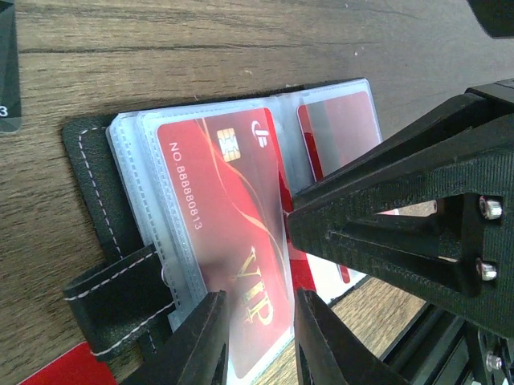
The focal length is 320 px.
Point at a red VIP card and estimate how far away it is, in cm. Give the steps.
Location: (222, 162)
Edge pixels: (211, 116), (280, 336)
Size in pixels = √((280 − 211)² + (336 − 116)²) = 231 px
Actual size ≈ 8.4 cm
Distance from the camera = focal length × actual size / size in pixels = 320 × 8.4 / 231 = 11.6 cm
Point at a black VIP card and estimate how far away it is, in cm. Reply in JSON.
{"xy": [11, 116], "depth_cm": 8.3}
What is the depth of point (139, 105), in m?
0.10
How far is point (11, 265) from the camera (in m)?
0.08
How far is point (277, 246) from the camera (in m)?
0.12
